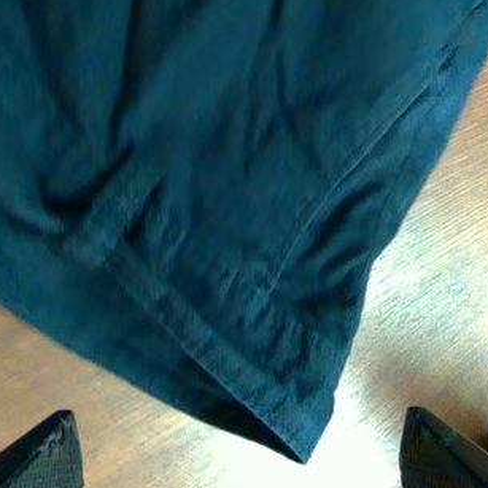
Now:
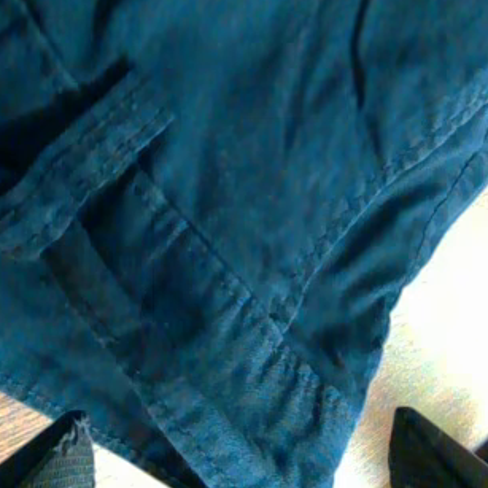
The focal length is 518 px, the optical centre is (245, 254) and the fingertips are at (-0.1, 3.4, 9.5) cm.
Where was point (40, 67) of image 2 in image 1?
[87, 160]
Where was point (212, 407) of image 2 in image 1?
[221, 337]
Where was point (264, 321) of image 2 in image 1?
[251, 287]
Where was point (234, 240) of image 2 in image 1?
[220, 238]
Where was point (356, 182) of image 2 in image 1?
[306, 190]
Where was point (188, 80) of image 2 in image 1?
[170, 147]
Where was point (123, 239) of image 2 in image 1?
[149, 244]
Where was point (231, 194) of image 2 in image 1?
[213, 210]
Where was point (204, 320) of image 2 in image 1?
[208, 288]
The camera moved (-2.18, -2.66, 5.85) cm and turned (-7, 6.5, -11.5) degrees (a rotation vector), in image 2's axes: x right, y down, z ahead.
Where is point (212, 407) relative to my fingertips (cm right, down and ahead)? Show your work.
Same point in image 1: (221, 337)
Lens distortion: small
Without the rotation = (221, 337) rotated by (7, -6.5, 11.5) degrees = (153, 262)
Disparity in y = 262 - 407 = -145 px
Pixels from centre = 262 - 254 = 8 px
Depth = (focal length * move down - pixels from centre * move ahead) / disparity = (518 * (-2.66) - 8 * 5.85) / (-145) = (-1377.88 - 46.8) / (-145) = -1424.68 / (-145) = 9.8 cm
Right of the camera = (x - centre x) * depth / focal length = (212 - 245) * 9.8 / 518 = -0.6 cm
Down from the camera = (y - centre y) * depth / focal length = (407 - 254) * 9.8 / 518 = 2.9 cm
From the fingertips = (right, down, depth) - fingertips = (-0.6, 2.9, 9.8) - (-0.1, 3.4, 9.5) = (-0.5, -0.5, 0.3) cm
Between the fingers? yes
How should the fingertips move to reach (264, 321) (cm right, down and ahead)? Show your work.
Same point in image 1: (251, 287)
Lens distortion: small
Without the rotation = (251, 287) rotated by (7, -6.5, 11.5) degrees = (192, 219)
Disparity in y = 219 - 321 = -102 px
Pixels from centre = 219 - 254 = -35 px
Depth = (focal length * move down - pixels from centre * move ahead) / disparity = (518 * (-2.66) - (-35) * 5.85) / (-102) = (-1377.88 - (-204.75)) / (-102) = -1173.13 / (-102) = 11.5 cm
Right of the camera = (x - centre x) * depth / focal length = (264 - 245) * 11.5 / 518 = 0.4 cm
Down from the camera = (y - centre y) * depth / focal length = (321 - 254) * 11.5 / 518 = 1.5 cm
From the fingertips = (right, down, depth) - fingertips = (0.4, 1.5, 11.5) - (-0.1, 3.4, 9.5) = (0.5, -1.9, 2.0) cm
Between the fingers? no
